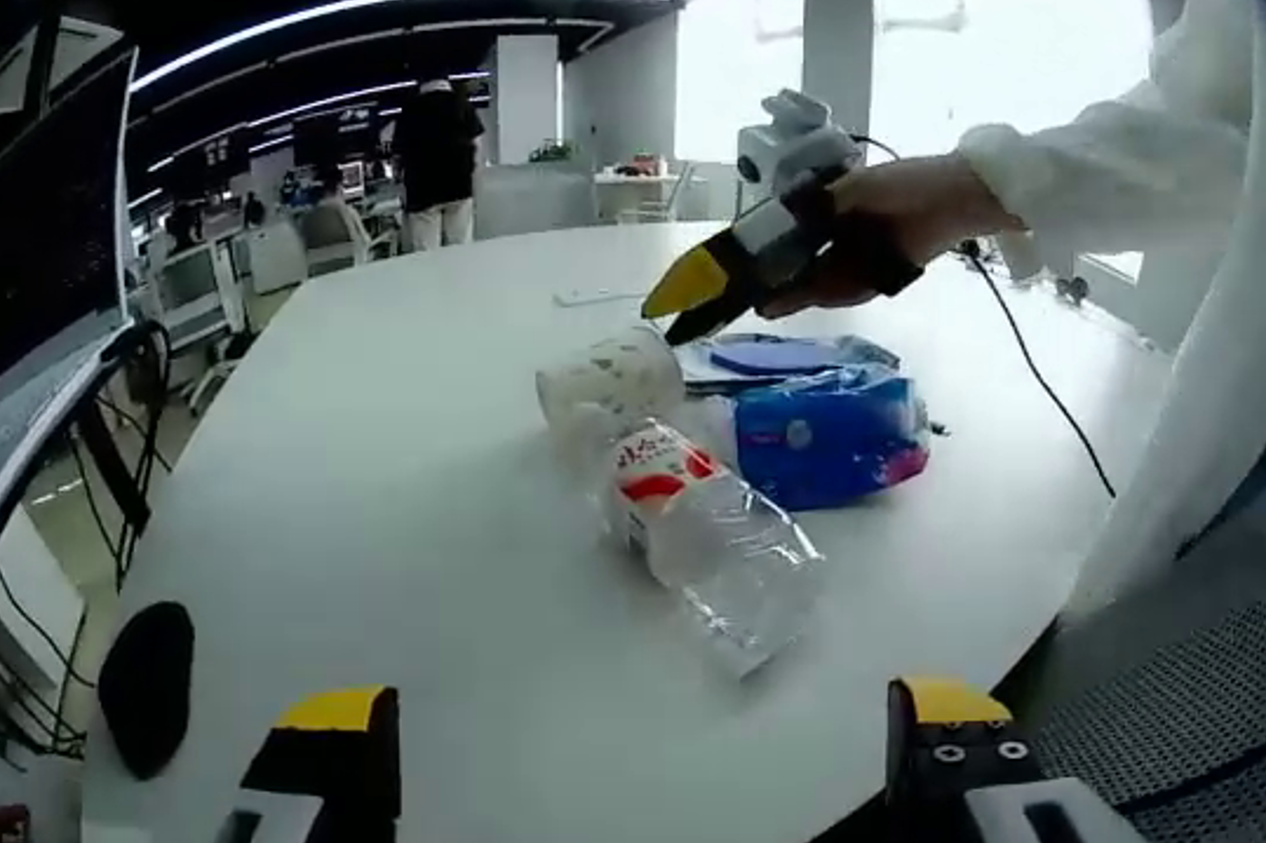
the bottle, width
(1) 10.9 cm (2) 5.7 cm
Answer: 2
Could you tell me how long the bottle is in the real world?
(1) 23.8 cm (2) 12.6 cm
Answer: 2
